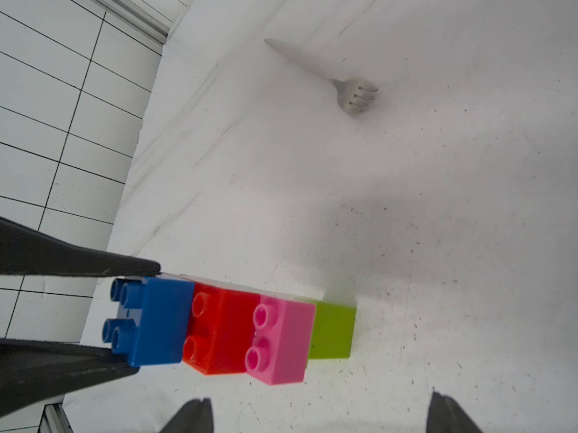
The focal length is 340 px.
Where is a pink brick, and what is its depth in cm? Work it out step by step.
Pixel: (277, 354)
Endpoints: (253, 337), (308, 347)
Span in the image = √((308 - 253)² + (347 - 337)²) = 56 px
True span ≈ 2.5 cm
Distance from the camera = focal length × true span / span in the image = 340 × 2.5 / 56 = 15.2 cm
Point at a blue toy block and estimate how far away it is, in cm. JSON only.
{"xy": [144, 333], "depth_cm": 13.5}
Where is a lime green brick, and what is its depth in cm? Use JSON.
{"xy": [331, 339], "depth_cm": 21.2}
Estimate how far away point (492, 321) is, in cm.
17.3
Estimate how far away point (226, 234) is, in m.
0.362
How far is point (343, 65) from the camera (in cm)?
30.0
